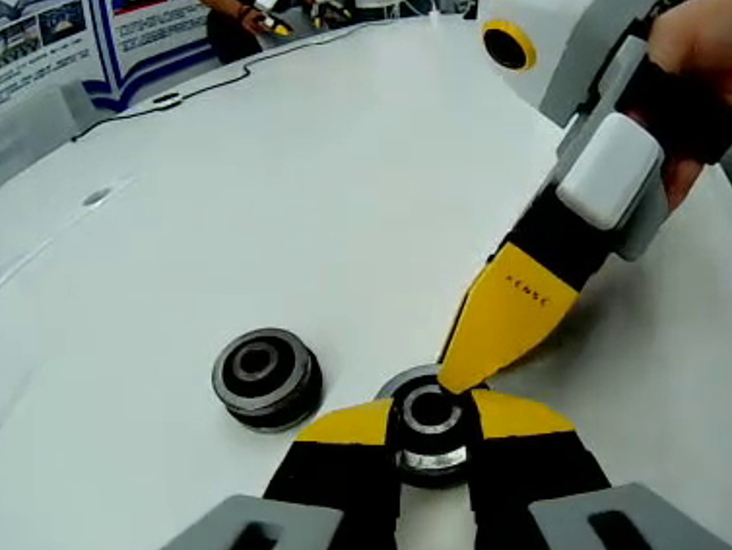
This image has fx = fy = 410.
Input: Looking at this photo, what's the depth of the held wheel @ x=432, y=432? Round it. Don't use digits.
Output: Twelve centimetres
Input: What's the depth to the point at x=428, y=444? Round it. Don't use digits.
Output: Eleven centimetres
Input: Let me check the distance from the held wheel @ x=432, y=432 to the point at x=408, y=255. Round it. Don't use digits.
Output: Twelve centimetres
